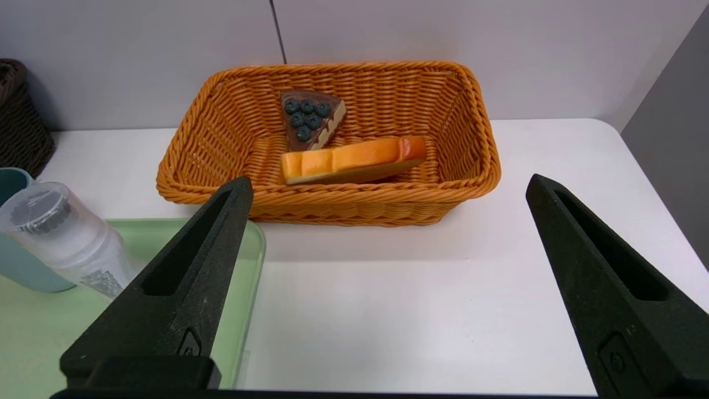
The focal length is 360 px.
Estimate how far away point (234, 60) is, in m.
0.414
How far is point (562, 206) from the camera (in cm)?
9.8
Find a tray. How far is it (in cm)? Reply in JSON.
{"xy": [45, 319], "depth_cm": 32.5}
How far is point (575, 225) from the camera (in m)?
0.090
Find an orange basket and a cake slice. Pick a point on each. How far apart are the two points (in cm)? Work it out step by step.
Orange basket: at (410, 98), depth ≈ 42.3 cm
Cake slice: at (313, 110), depth ≈ 37.7 cm
Gap across the image ≈ 11.1 cm
Depth gap = 42.3 - 37.7 = 4.6 cm
Distance = √(gap across the image² + depth gap²) = √(11.1² + 4.6²) = 12.0 cm
